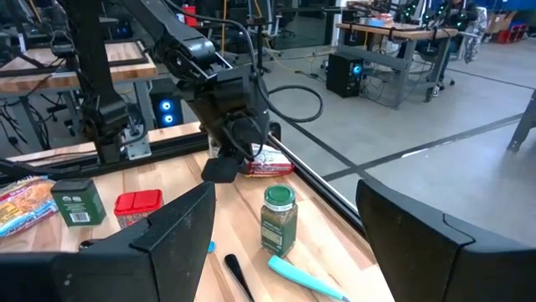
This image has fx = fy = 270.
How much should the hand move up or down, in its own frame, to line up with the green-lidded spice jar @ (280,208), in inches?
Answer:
5.9 in down
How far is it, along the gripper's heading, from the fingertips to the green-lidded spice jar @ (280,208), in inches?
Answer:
Approximately 8.9 in
